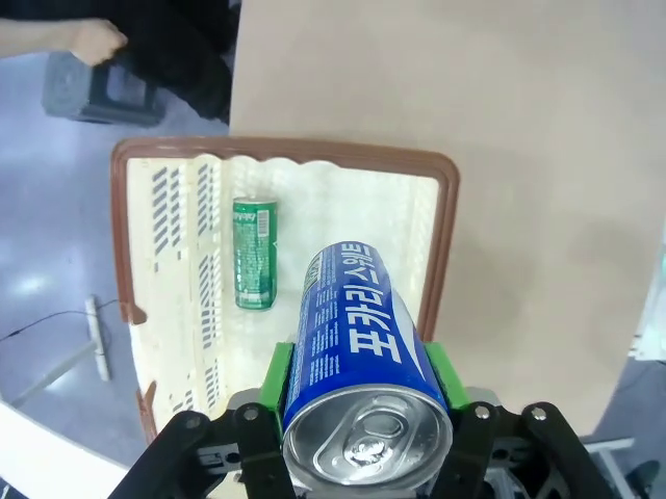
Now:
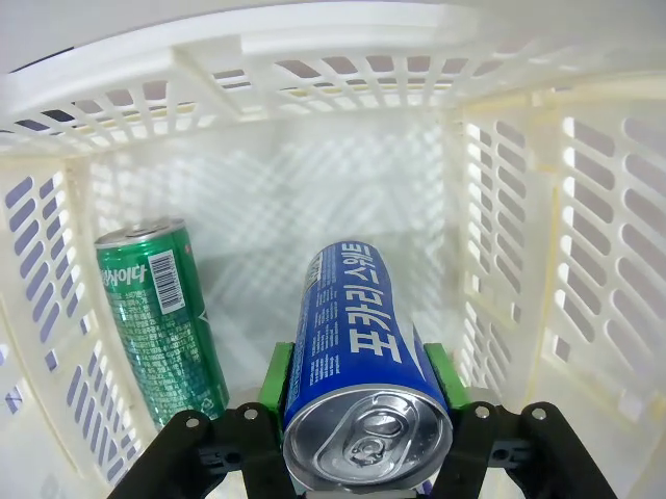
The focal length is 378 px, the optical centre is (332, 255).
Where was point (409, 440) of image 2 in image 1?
moved
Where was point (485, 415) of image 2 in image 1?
on the gripper
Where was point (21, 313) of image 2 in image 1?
[194, 220]
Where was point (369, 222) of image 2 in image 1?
[365, 218]
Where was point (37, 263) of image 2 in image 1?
[204, 202]
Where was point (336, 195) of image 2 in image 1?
[350, 201]
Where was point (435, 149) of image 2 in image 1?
[405, 186]
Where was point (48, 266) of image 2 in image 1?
[207, 204]
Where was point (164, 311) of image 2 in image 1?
[259, 235]
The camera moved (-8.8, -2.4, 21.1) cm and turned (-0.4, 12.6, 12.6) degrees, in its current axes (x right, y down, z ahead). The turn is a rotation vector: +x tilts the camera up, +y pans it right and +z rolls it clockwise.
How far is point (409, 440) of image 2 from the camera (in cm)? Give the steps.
Match in image 1: it moved, so can't triangulate
Estimated depth ≈ 10.1 cm
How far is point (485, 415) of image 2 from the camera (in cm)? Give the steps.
Match in image 1: it moves with the camera, so can't triangulate
Estimated depth ≈ 9.4 cm
